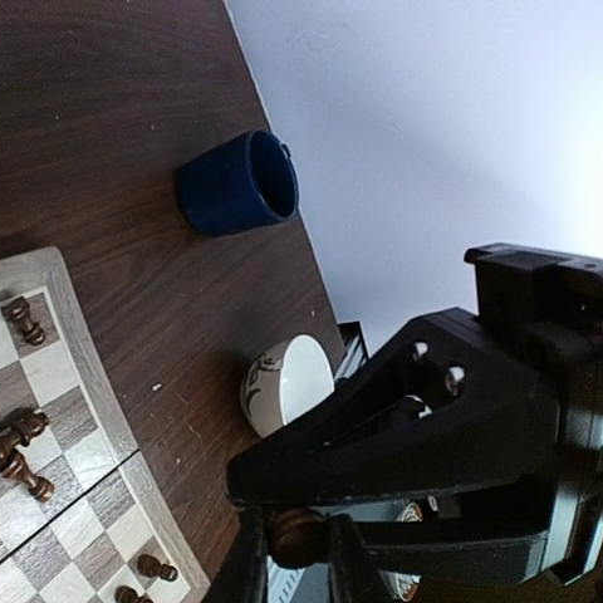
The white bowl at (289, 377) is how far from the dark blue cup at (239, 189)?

173 millimetres.

